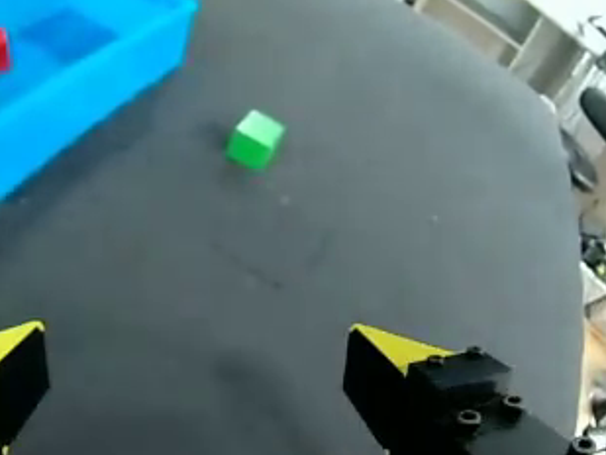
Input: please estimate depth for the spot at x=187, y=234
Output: 0.263 m
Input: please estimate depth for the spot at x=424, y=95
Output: 0.510 m
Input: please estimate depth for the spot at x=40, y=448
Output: 0.157 m
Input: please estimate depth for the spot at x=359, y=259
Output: 0.313 m
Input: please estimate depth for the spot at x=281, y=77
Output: 0.407 m
